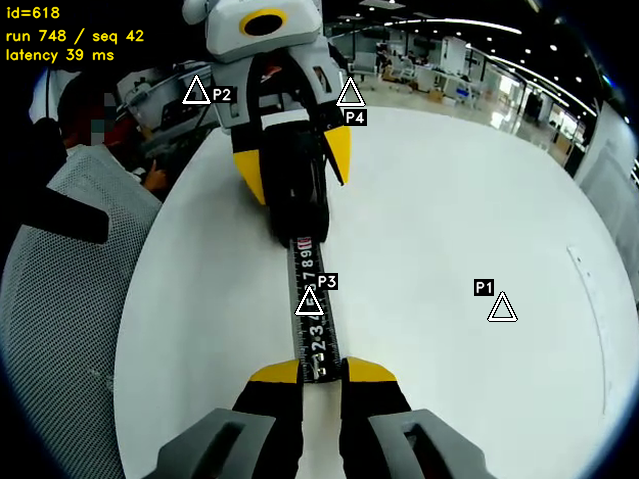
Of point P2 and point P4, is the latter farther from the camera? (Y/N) Y
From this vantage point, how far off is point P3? roughly 13.9 cm
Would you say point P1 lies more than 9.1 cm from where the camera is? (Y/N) Y
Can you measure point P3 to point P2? roughly 124.0 cm
